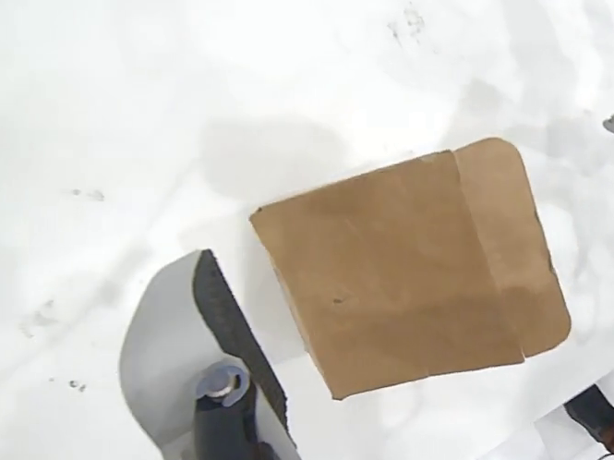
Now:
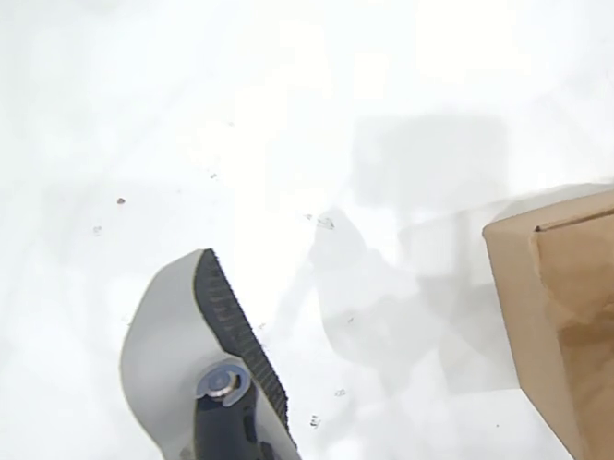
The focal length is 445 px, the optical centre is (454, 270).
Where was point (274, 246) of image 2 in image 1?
[46, 226]
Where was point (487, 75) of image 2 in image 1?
[226, 48]
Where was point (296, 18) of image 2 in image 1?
[28, 13]
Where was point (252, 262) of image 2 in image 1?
[26, 246]
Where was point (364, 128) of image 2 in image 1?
[115, 106]
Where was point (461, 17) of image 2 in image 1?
out of view
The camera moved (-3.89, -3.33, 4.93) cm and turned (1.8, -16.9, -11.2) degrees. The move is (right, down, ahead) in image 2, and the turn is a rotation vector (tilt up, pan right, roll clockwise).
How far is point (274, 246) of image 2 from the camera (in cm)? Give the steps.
Same point in image 1: (46, 226)
Lens distortion: too large to triangulate
Depth by eye ≈ 19.3 cm
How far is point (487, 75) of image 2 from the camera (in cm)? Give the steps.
Same point in image 1: (226, 48)
Lens distortion: too large to triangulate
Depth by eye ≈ 19.7 cm
